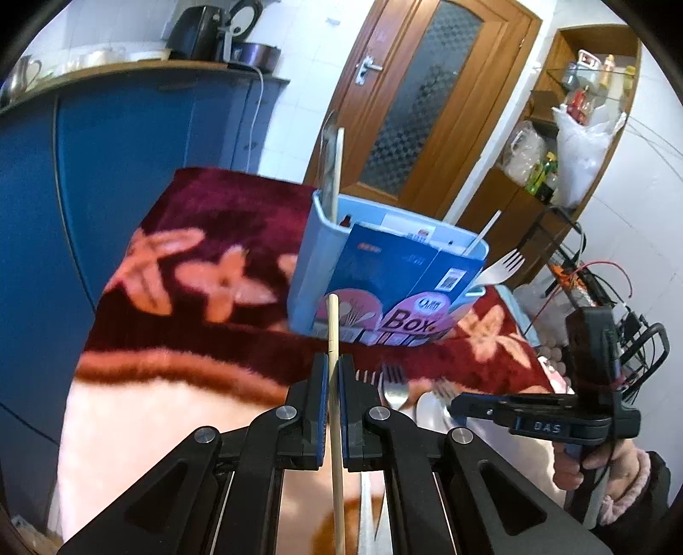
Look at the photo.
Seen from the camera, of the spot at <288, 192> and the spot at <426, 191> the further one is the spot at <426, 191>.
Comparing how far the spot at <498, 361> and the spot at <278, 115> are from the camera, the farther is the spot at <278, 115>.
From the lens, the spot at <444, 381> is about 0.243 m away.
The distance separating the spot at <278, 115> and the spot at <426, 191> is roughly 0.957 m.
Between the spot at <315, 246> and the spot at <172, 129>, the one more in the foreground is the spot at <315, 246>.
